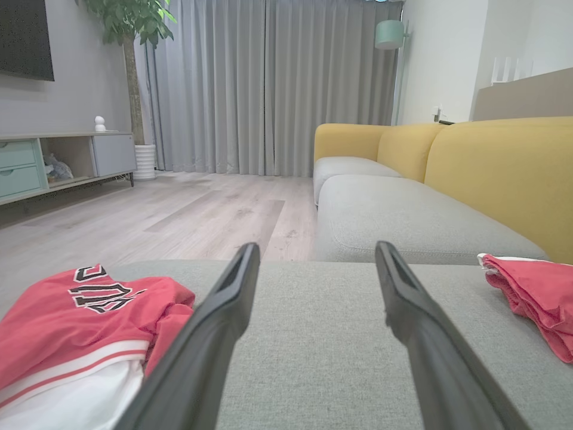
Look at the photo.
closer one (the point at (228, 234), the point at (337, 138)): The point at (228, 234).
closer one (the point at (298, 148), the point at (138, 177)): The point at (138, 177).
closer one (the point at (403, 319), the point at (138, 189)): The point at (403, 319).
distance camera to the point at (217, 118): 373 cm.
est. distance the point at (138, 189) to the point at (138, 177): 44 cm.
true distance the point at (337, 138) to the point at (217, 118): 164 cm.
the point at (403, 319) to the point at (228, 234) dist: 168 cm.
